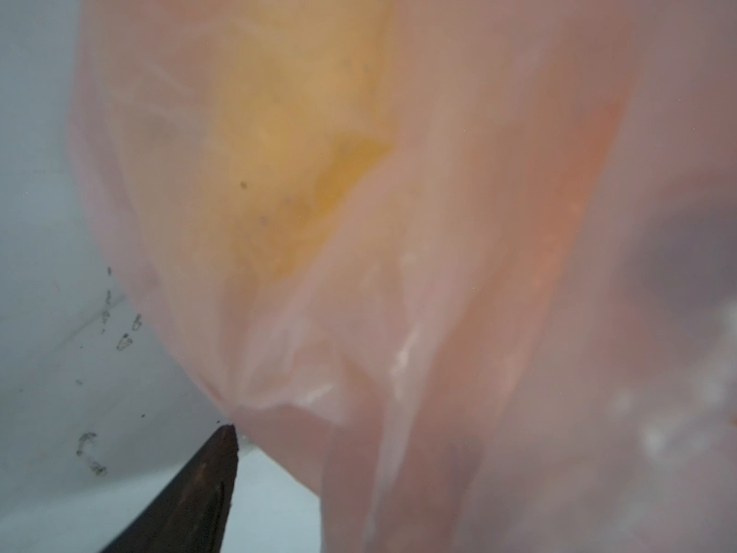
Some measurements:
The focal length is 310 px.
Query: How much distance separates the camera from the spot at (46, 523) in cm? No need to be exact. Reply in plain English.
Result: It's roughly 10 centimeters from the lens.
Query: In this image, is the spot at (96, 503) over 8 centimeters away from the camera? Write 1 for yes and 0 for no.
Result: 1
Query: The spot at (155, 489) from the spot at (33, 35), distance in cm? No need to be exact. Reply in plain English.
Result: It's about 14 centimeters.
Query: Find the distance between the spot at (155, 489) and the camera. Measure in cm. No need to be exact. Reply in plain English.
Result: 11 centimeters.
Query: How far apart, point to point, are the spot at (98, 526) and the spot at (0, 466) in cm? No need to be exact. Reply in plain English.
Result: About 4 centimeters apart.
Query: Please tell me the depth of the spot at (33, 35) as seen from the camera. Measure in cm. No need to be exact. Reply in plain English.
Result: 8 centimeters.
